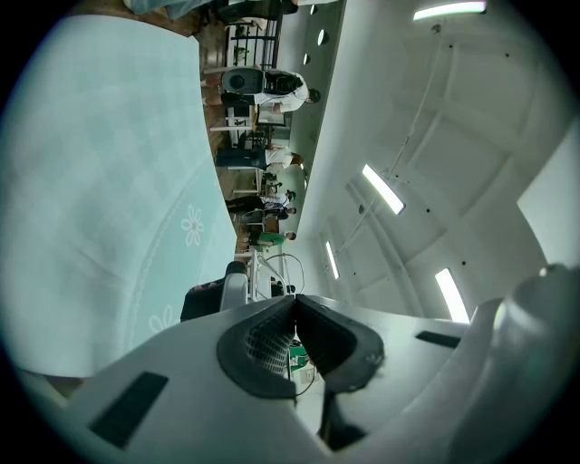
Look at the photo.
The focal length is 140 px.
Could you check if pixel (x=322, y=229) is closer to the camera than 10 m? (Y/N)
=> Y.
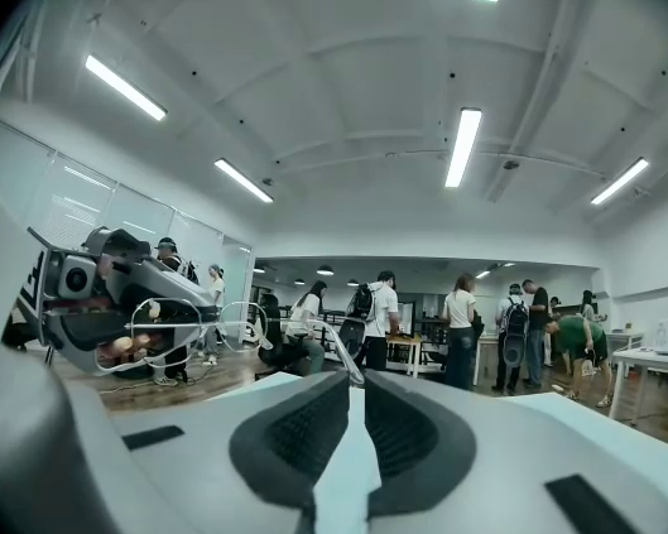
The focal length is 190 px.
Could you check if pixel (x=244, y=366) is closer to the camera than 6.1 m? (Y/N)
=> Y.
